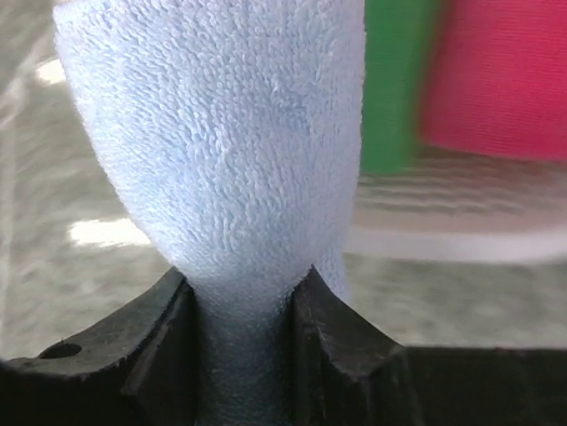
Quick one: the spot at (x=240, y=68) nearer the lens than the spot at (x=511, y=103)? (yes/no) Yes.
In three-dimensional space, how far apart are the roll near (x=217, y=90) and the spot at (x=254, y=322) (metres)? Reply in plain English. They're about 0.051 m apart.
Say the depth of the roll near (x=217, y=90). Answer in metres. Reply in plain English. Close to 0.095 m.
Estimate, in the real 3D scene, the distance from the spot at (x=240, y=68) to the spot at (x=206, y=151). Answer in metres. Reply in plain English. ~0.018 m
From this vantage point, how far off is the spot at (x=71, y=357) (metres)? Reply in plain English. Its depth is about 0.070 m.
i need the depth for the spot at (x=254, y=322)
Answer in metres. Reply in plain English. 0.111 m or so.
Depth reading at the spot at (x=61, y=140) (metres)? Reply in plain English. 0.308 m or so.
